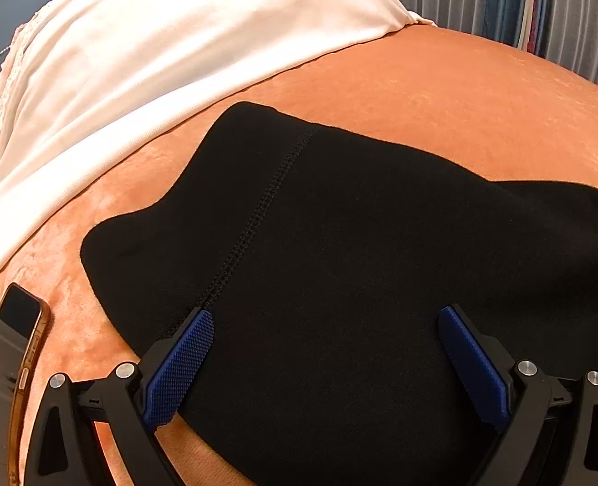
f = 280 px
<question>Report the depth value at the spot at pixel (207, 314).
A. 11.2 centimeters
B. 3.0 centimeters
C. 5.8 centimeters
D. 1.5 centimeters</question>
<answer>A.</answer>
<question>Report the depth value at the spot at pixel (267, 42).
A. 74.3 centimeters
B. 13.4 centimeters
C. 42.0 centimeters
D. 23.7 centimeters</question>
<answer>C.</answer>
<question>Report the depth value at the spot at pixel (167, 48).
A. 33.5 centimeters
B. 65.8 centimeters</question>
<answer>A.</answer>
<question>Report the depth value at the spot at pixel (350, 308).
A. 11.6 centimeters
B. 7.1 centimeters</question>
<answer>A.</answer>
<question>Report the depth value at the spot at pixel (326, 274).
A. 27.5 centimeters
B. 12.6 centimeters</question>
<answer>B.</answer>
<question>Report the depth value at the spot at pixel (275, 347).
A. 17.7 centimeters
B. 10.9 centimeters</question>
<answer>B.</answer>
